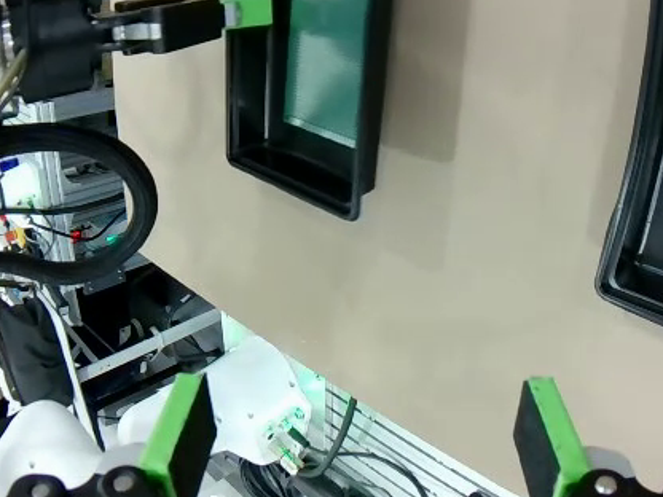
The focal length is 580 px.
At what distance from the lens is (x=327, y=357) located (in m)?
0.506

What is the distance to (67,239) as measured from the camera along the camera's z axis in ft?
5.345

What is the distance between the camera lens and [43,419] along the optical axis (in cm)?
66.4

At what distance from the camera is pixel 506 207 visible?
0.331 metres

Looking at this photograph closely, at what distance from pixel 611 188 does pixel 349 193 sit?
168mm

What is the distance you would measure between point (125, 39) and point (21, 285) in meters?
1.792

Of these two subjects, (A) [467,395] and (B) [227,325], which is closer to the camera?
(A) [467,395]

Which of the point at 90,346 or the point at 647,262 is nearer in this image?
the point at 647,262

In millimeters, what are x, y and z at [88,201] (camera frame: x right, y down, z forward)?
(-752, -141, 1651)

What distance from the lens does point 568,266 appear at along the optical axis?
31.1 centimetres

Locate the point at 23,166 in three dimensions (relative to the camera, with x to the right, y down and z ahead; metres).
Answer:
(-0.934, -0.241, 1.538)

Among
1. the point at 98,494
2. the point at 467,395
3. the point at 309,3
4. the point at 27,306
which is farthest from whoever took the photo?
the point at 27,306

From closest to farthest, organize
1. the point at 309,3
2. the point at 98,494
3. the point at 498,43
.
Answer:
the point at 98,494
the point at 498,43
the point at 309,3

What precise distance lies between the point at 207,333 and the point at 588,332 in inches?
90.41

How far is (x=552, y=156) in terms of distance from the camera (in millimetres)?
298

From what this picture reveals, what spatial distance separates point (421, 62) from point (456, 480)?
506 millimetres

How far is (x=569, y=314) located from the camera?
12.55 inches

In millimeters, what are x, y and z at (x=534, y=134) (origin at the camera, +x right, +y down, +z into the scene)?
(114, -64, 302)

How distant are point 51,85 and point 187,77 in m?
0.245

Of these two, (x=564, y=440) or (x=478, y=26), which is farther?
(x=478, y=26)

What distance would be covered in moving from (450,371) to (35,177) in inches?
60.21

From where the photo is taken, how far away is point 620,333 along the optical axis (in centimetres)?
29.7

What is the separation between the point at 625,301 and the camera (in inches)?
10.14
